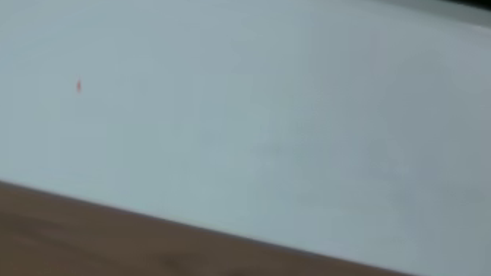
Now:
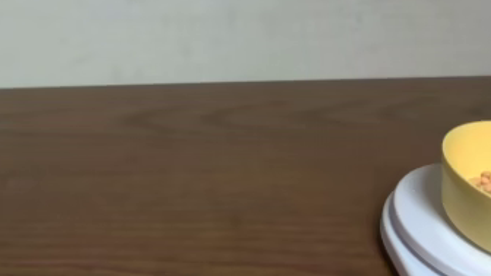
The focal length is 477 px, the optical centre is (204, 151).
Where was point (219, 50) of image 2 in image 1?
[255, 211]
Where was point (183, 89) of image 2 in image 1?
[216, 237]
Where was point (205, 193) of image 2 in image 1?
out of view
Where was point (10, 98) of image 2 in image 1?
[69, 208]
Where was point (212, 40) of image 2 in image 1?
[251, 201]
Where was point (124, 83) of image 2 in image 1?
[167, 217]
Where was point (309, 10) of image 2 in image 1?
[340, 198]
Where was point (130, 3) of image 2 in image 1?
[191, 155]
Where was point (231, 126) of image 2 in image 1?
out of view
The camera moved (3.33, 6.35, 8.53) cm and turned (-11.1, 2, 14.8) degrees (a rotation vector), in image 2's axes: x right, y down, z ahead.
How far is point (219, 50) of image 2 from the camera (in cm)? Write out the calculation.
Same point in image 1: (255, 211)
Lens distortion: small
Corrected for the turn = (255, 211) rotated by (11.1, -2, -14.8) degrees = (240, 106)
Disparity in y = 106 - 50 = 56 px
Pixels from centre = 106 - 151 = -45 px
Depth = (focal length × move down - pixels from centre × move ahead) / disparity = (477 × 6.35 - (-45) × 8.53) / 56 = (3028.95 - (-383.85)) / 56 = 3412.8 / 56 = 60.9 cm
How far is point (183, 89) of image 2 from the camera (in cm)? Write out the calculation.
Same point in image 1: (216, 237)
Lens distortion: small
Corrected for the turn = (216, 237) rotated by (11.1, -2, -14.8) degrees = (209, 141)
Disparity in y = 141 - 89 = 52 px
Pixels from centre = 141 - 151 = -10 px
Depth = (focal length × move down - pixels from centre × move ahead) / disparity = (477 × 6.35 - (-10) × 8.53) / 52 = (3028.95 - (-85.3)) / 52 = 3114.25 / 52 = 59.9 cm
